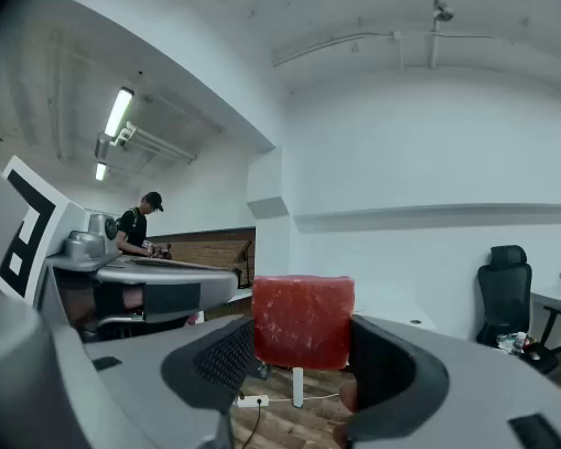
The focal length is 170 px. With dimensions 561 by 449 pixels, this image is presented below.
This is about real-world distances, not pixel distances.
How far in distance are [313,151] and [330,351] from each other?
162.9 cm

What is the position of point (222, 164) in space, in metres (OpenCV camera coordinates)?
(-0.835, -0.835, 2.282)

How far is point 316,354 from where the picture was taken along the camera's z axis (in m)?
0.090

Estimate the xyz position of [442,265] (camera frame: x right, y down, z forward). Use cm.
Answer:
(121.4, 30.7, 88.7)

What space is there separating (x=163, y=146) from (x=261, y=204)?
2403mm

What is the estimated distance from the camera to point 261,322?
0.101 metres

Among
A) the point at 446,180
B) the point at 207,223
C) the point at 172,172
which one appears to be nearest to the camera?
the point at 446,180

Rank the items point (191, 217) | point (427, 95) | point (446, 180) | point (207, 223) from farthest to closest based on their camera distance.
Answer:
point (191, 217), point (207, 223), point (427, 95), point (446, 180)

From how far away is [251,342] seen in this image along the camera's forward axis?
3.91 inches

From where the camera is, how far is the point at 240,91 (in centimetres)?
120.1

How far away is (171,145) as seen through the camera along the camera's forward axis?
2.551 m

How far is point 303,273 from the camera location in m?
1.511

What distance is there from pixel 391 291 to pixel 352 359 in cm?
135.8

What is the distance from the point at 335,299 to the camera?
9.2 cm

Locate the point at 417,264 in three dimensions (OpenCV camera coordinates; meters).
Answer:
(1.040, 0.305, 1.000)

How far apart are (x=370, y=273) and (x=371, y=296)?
19.3 cm

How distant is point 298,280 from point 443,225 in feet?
4.889

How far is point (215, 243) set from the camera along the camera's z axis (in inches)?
88.56

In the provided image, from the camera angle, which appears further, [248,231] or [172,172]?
[172,172]

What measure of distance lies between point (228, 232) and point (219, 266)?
464 millimetres

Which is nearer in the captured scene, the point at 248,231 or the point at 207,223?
the point at 248,231

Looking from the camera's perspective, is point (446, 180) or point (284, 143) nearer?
point (446, 180)

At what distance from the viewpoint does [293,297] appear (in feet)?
0.324
